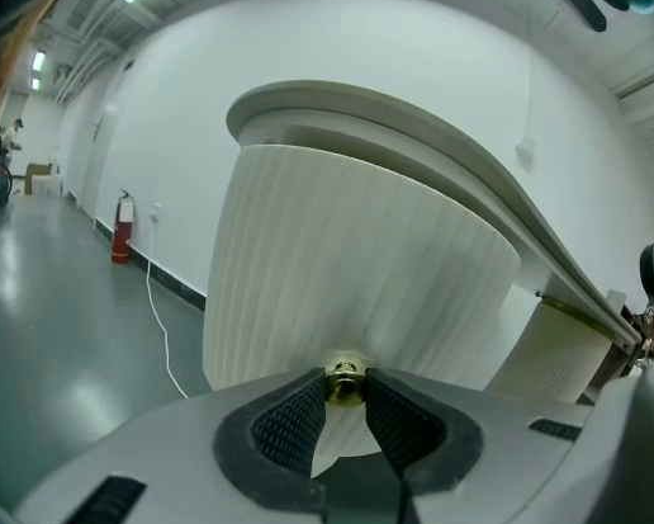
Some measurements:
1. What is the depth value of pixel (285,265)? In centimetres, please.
10.3 centimetres
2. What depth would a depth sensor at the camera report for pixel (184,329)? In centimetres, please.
79.1 centimetres
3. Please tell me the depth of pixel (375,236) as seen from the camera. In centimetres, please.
9.5 centimetres
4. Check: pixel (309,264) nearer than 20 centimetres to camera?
yep
